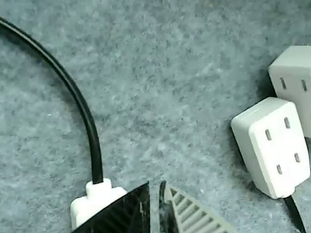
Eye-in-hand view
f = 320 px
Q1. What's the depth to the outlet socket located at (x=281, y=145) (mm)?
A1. 166

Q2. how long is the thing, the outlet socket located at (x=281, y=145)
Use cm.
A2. 5.3

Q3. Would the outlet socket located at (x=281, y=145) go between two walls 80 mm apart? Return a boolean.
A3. true

